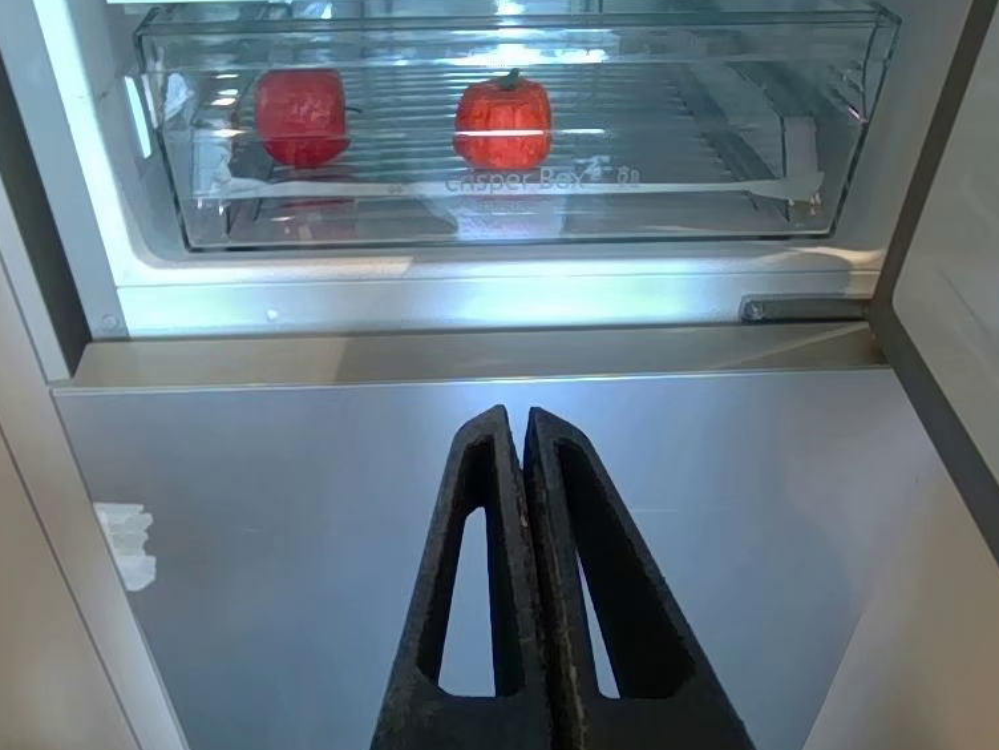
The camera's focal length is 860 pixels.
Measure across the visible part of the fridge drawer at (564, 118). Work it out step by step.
True size: about 46.4 cm
Opposite edges: (143, 128), (871, 112)
Size in pixels = sqrt((871 - 143)^2 + (128 - 112)^2) = 728 px
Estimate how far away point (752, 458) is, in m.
0.618
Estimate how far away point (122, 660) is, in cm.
89.0
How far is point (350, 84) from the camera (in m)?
0.562
